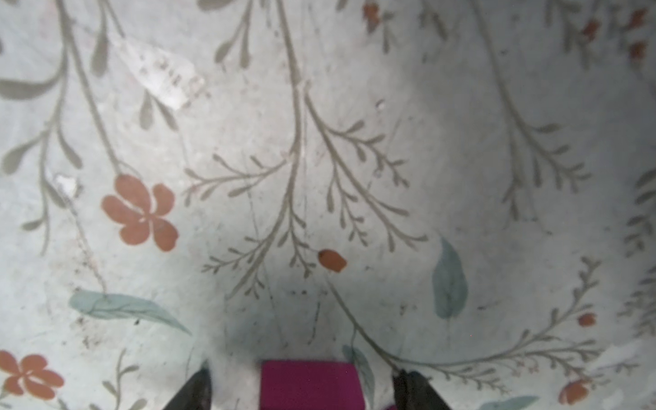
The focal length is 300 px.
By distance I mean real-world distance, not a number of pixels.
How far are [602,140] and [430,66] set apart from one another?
0.05 metres

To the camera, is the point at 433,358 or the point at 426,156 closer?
the point at 426,156

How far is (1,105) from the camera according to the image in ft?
0.20

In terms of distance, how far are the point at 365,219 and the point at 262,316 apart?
0.04 meters

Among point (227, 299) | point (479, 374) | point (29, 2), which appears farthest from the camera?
point (479, 374)

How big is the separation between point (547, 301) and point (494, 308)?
0.055 ft

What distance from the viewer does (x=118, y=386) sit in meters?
0.09

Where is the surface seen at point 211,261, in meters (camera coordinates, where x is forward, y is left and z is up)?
(0.077, 0.031, -0.014)

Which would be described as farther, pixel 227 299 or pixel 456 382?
pixel 456 382

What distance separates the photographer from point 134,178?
0.07 metres

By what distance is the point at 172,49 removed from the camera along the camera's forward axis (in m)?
0.06

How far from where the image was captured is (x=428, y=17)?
6.4 cm

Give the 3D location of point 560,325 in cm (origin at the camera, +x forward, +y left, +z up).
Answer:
(9.9, -7.4, -3.6)

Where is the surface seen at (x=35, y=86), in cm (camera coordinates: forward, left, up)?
(5.9, 5.9, 2.2)

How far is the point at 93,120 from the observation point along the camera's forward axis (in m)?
0.06

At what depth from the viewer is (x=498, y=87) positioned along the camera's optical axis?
7.1 cm

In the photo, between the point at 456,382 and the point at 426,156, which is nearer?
the point at 426,156

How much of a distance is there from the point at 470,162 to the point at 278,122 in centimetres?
4.7

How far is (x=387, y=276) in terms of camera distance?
0.09 m

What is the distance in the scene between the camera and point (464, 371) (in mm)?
102

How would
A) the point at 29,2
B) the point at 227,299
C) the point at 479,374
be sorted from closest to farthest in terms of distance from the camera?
the point at 29,2, the point at 227,299, the point at 479,374

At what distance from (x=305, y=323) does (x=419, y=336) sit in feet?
0.12
